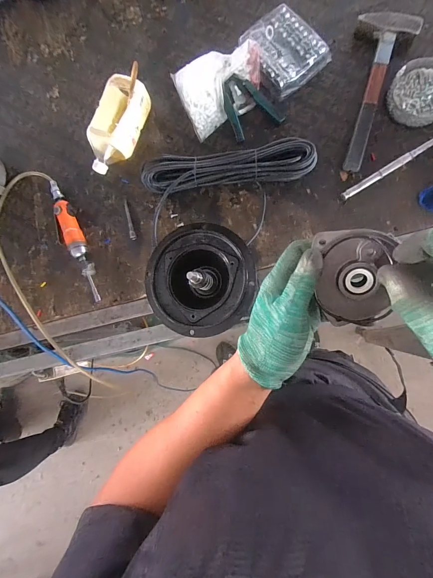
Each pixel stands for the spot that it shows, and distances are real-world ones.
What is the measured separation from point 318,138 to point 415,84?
0.744 feet

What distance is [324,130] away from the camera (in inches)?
24.48

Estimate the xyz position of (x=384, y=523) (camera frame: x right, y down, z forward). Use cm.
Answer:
(10.0, 13.9, 17.3)

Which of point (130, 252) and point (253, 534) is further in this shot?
point (130, 252)

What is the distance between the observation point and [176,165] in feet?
2.033

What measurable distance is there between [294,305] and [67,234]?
23.16 inches

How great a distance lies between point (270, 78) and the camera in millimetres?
647

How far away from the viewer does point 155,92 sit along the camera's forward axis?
0.703 metres

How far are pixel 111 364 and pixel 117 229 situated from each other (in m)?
1.021

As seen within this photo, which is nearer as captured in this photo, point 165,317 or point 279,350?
point 279,350

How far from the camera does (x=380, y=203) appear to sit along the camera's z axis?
606 millimetres

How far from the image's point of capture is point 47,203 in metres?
0.717

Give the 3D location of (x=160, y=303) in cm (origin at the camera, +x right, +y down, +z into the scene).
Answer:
(-7.3, 1.9, 37.9)

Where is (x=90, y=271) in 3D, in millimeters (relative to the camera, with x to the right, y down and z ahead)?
(-283, -39, 650)

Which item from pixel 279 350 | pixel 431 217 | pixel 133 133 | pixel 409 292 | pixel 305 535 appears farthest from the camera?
pixel 133 133

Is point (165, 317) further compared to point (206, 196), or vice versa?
point (206, 196)

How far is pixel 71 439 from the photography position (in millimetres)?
1482

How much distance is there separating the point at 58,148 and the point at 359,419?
2.768 ft

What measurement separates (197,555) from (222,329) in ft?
0.702

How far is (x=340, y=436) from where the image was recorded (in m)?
0.259

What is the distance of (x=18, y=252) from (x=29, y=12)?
0.663m

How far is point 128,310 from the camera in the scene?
67.0cm

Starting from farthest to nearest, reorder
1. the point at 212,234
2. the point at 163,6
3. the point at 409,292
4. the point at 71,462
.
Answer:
1. the point at 71,462
2. the point at 163,6
3. the point at 212,234
4. the point at 409,292
